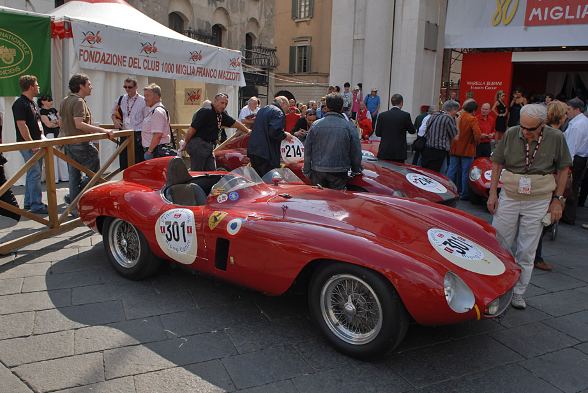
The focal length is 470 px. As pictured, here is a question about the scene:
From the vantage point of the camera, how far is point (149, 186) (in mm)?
4300

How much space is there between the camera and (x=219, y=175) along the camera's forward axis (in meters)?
4.39

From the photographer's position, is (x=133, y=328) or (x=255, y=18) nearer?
(x=133, y=328)

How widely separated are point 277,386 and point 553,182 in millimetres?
2698

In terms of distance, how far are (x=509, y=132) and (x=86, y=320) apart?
3564 millimetres

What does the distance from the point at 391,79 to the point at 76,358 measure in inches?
536

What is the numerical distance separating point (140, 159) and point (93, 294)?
3753mm

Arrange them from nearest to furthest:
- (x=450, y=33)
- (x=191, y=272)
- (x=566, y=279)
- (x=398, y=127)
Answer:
1. (x=191, y=272)
2. (x=566, y=279)
3. (x=398, y=127)
4. (x=450, y=33)

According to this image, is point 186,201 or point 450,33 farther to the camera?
point 450,33

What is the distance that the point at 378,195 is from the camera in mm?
3897

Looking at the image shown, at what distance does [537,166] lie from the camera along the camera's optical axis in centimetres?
366

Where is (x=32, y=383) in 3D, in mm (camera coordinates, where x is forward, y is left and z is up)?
(2585, 1431, -1024)

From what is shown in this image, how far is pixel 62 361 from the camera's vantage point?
2.81 metres

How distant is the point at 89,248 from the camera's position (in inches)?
192

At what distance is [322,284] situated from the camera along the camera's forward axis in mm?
2921

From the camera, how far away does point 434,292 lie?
2.56 meters

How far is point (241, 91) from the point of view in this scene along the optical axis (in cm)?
2664

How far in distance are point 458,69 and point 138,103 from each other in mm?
20501

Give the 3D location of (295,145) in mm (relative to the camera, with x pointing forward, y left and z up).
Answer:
(7044, -20, 768)

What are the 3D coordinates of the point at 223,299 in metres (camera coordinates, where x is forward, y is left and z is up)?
(3.71, 0.56, -0.82)

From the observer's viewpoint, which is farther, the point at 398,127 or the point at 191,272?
the point at 398,127

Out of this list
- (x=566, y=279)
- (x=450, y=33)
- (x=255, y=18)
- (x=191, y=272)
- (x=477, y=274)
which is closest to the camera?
(x=477, y=274)

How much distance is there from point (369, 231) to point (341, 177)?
199cm
